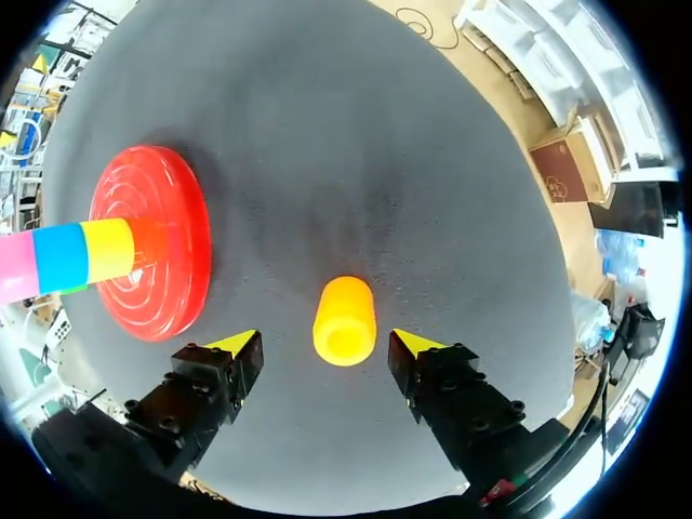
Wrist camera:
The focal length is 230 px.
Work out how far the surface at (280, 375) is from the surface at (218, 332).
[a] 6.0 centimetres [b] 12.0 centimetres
a
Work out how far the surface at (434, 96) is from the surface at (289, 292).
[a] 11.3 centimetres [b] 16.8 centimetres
b
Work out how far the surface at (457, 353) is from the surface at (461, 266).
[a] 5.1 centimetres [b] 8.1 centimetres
b
